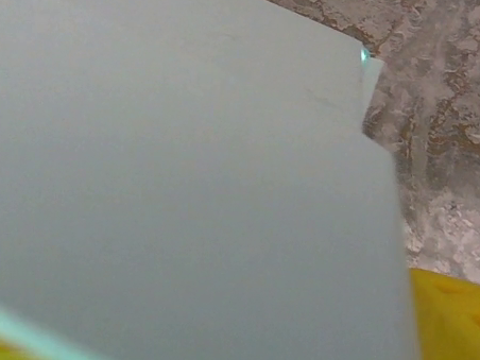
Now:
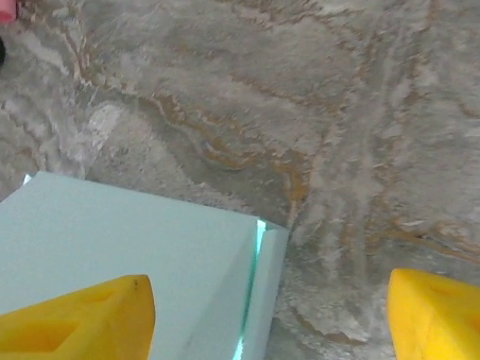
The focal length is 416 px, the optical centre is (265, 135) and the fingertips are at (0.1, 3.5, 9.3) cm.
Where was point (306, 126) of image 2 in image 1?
[375, 11]
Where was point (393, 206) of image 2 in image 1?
[462, 114]
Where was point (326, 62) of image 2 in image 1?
out of view
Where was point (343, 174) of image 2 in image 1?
[411, 69]
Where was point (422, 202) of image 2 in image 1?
out of view
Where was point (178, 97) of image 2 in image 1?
out of view
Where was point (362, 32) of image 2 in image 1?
out of view
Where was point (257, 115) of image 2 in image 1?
out of view
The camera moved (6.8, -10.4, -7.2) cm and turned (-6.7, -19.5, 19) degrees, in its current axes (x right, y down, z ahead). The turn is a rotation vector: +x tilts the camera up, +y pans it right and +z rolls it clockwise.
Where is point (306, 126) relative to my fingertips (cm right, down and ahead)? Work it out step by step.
Match in image 1: (375, 11)
Lens distortion: small
With the camera's turn undone = (375, 11) rotated by (6.7, 19.5, -19) degrees = (487, -130)
Parallax in y = -130 - 126 = -256 px
Pixels from centre = -130 - 135 = -265 px
Depth = (focal length * move down - pixels from centre * move ahead) / parallax = (416 * (-10.4) - (-265) * (-7.2)) / (-256) = (-4326.4 - 1908) / (-256) = -6234.4 / (-256) = 24.4 cm
Right of the camera = (x - centre x) * depth / focal length = (306 - 265) * 24.4 / 416 = 2.4 cm
Down from the camera = (y - centre y) * depth / focal length = (126 - 135) * 24.4 / 416 = -0.5 cm
Offset = (right, down, depth) - fingertips = (2.4, -0.5, 24.4) - (0.1, 3.5, 9.3) = (2.3, -4.0, 15.1) cm
Would the fingertips close on that exact spot? no
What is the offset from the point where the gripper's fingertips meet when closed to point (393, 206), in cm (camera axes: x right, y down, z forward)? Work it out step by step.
Match in image 1: (462, 114)
Lens distortion: small
With the camera's turn undone = (462, 114) rotated by (6.7, 19.5, -19) degrees = (650, -58)
Parallax in y = -58 - 206 = -264 px
Pixels from centre = -58 - 135 = -193 px
Depth = (focal length * move down - pixels from centre * move ahead) / parallax = (416 * (-10.4) - (-193) * (-7.2)) / (-264) = (-4326.4 - 1389.6) / (-264) = -5716 / (-264) = 21.7 cm
Right of the camera = (x - centre x) * depth / focal length = (393 - 265) * 21.7 / 416 = 6.7 cm
Down from the camera = (y - centre y) * depth / focal length = (206 - 135) * 21.7 / 416 = 3.7 cm
Offset = (right, down, depth) - fingertips = (6.7, 3.7, 21.7) - (0.1, 3.5, 9.3) = (6.6, 0.2, 12.4) cm
Would the fingertips close on that exact spot? no
